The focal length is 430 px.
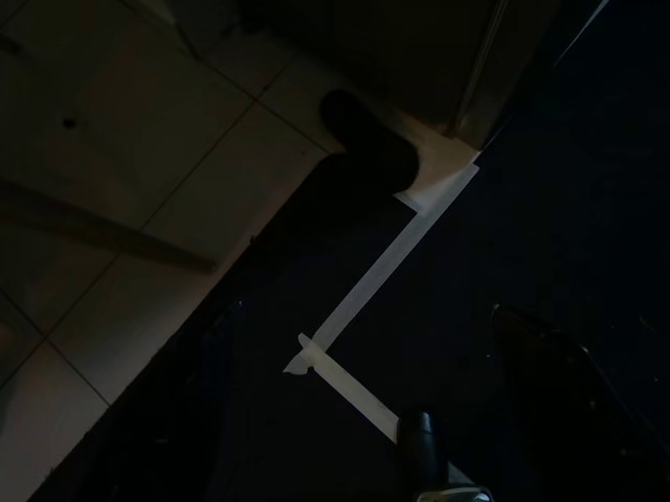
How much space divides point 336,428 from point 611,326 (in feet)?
1.433

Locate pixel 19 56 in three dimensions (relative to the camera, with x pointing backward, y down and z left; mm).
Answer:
(-871, -392, 648)

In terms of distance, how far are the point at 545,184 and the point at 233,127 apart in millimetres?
541

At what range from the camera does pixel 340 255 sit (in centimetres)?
69.3

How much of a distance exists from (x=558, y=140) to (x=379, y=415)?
527 millimetres

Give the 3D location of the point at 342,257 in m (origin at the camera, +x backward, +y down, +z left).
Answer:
(-0.692, 0.013, -0.008)

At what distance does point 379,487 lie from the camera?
2.018 feet

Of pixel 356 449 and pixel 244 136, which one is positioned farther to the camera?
pixel 244 136

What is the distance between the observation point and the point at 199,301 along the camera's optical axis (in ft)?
2.307

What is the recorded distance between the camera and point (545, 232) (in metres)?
0.670

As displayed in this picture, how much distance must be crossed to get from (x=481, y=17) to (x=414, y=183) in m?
0.289

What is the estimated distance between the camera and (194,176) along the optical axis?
2.484 feet

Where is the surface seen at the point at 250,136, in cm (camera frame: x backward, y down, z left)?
(-76.0, -20.1, 15.5)

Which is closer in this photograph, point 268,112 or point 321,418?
point 321,418

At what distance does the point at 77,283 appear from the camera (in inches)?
29.32

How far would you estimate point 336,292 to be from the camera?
68.1 cm

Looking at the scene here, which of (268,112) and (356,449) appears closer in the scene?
(356,449)

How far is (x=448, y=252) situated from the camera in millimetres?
677

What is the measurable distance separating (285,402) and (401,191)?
14.97 inches

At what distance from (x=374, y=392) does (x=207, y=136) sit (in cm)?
52.6

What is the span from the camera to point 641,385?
0.613m
